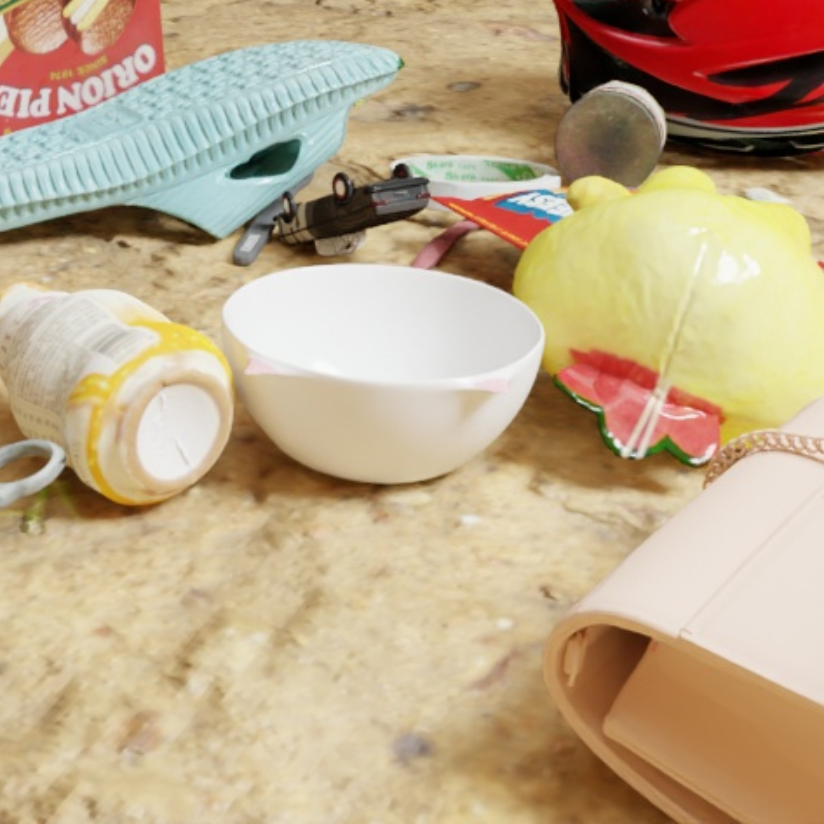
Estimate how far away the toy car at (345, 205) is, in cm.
77.1
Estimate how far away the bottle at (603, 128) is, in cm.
89.1
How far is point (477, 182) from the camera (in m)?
0.86
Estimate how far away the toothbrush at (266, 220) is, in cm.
84.0
